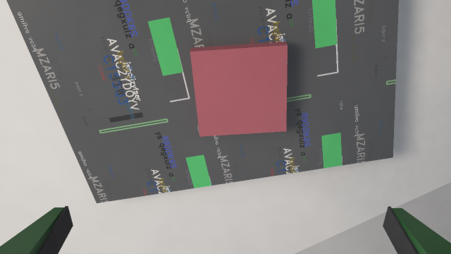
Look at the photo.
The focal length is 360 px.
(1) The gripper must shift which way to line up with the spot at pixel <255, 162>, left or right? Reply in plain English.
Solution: It's right for the spot at pixel <255, 162>.
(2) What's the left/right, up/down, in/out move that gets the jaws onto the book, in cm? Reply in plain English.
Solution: Move 4.4 cm left, 0.5 cm up and 9.4 cm forward.
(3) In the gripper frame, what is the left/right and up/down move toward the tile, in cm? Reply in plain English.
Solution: It needs 0.7 cm right and 1.1 cm up.
